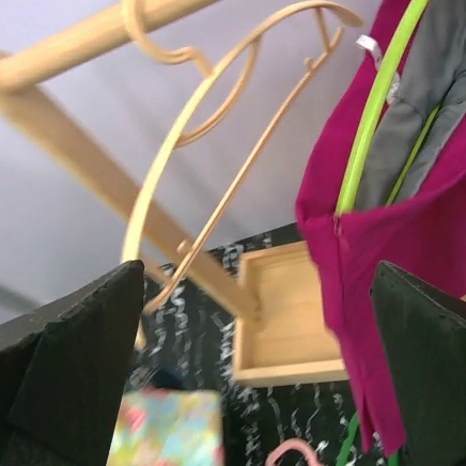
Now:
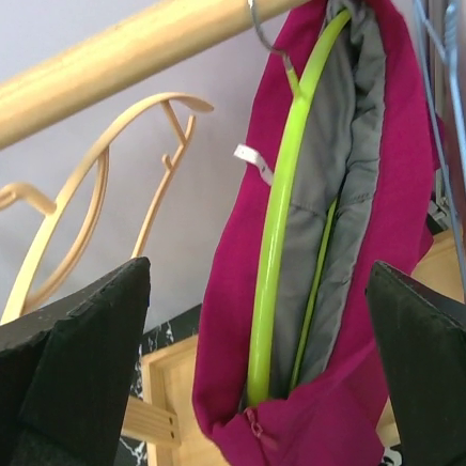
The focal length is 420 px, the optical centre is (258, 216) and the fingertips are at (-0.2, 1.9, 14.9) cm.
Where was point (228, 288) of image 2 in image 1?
[332, 146]
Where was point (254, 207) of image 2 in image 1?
[364, 91]
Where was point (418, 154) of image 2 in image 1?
out of view
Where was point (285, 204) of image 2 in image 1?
[387, 83]
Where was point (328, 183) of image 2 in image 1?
[434, 87]
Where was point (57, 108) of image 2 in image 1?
out of view
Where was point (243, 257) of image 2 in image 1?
[348, 126]
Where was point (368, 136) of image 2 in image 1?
out of view
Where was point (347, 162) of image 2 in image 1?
[456, 73]
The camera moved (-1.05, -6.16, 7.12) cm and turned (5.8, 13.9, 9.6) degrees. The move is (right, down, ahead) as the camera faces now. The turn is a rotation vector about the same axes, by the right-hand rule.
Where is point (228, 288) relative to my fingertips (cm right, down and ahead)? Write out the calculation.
Match in image 1: (332, 146)
Lens distortion: small
Corrected for the turn = (332, 146) rotated by (-5.8, -13.9, -9.6) degrees = (221, 187)
Disparity in y = 187 − 288 = -101 px
Pixels from centre = 187 − 216 = -29 px
Depth = (focal length × move down − pixels from centre × move ahead) / disparity = (420 × (-6.16) − (-29) × 7.12) / (-101) = (-2587.2 − (-206.48)) / (-101) = -2380.72 / (-101) = 23.6 cm
Right of the camera = (x − centre x) × depth / focal length = (228 − 258) × 23.6 / 420 = -1.7 cm
Down from the camera = (y − centre y) × depth / focal length = (288 − 216) × 23.6 / 420 = 4.0 cm
Offset = (right, down, depth) − fingertips = (-1.7, 4.0, 23.6) − (-0.2, 1.9, 14.9) = (-1.5, 2.1, 8.7) cm
Is that point where the fingertips would close? no
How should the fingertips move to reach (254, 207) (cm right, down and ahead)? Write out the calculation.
Match in image 1: (364, 91)
Lens distortion: small
Corrected for the turn = (364, 91) rotated by (-5.8, -13.9, -9.6) degrees = (241, 132)
Disparity in y = 132 − 207 = -75 px
Pixels from centre = 132 − 216 = -84 px
Depth = (focal length × move down − pixels from centre × move ahead) / disparity = (420 × (-6.16) − (-84) × 7.12) / (-75) = (-2587.2 − (-598.08)) / (-75) = -1989.12 / (-75) = 26.5 cm
Right of the camera = (x − centre x) × depth / focal length = (254 − 258) × 26.5 / 420 = -0.3 cm
Down from the camera = (y − centre y) × depth / focal length = (207 − 216) × 26.5 / 420 = -0.6 cm
Offset = (right, down, depth) − fingertips = (-0.3, -0.6, 26.5) − (-0.2, 1.9, 14.9) = (-0.1, -2.5, 11.6) cm
Is that point where the fingertips would close? no
